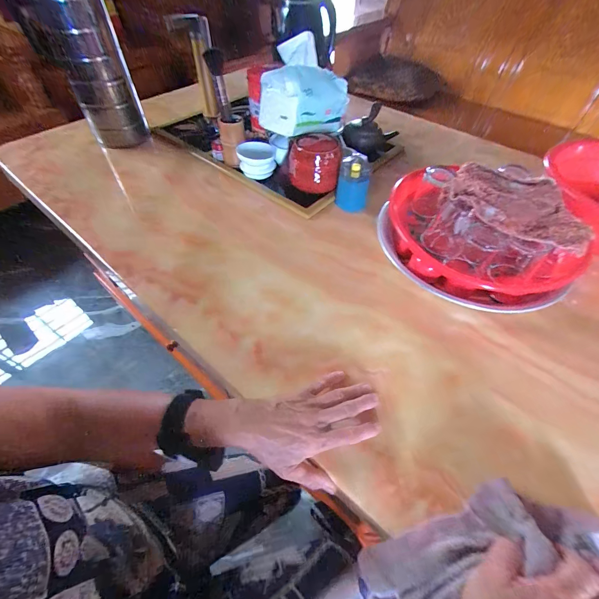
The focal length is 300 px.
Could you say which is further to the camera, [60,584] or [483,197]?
[483,197]

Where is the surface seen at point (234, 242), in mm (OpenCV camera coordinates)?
(-118, -104, 552)

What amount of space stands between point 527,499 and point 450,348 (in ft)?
0.582

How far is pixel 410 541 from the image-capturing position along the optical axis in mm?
287

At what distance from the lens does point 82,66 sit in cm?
65.3

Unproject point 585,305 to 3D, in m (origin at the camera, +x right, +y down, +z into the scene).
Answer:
(0.418, 0.008, 0.443)

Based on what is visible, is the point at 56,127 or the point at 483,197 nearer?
the point at 483,197

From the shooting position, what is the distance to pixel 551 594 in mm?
238

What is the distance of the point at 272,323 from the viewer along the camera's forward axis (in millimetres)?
434

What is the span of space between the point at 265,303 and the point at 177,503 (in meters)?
0.314

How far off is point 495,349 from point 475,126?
1.648 m

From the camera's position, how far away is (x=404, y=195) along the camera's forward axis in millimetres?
543

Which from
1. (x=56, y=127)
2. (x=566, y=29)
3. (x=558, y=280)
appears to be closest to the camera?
(x=558, y=280)

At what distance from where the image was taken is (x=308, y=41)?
0.588m

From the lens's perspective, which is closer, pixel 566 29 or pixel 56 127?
pixel 56 127

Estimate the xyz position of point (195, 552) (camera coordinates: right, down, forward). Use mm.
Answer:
(-142, 347, 415)

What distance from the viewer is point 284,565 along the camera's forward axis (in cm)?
40.0

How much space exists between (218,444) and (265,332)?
0.505 feet

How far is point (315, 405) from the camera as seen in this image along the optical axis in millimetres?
342

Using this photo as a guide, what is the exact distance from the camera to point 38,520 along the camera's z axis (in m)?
0.226

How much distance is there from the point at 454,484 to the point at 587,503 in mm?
133

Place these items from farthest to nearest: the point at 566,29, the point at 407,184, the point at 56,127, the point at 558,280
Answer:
the point at 566,29, the point at 56,127, the point at 407,184, the point at 558,280

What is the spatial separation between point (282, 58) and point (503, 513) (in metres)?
0.767
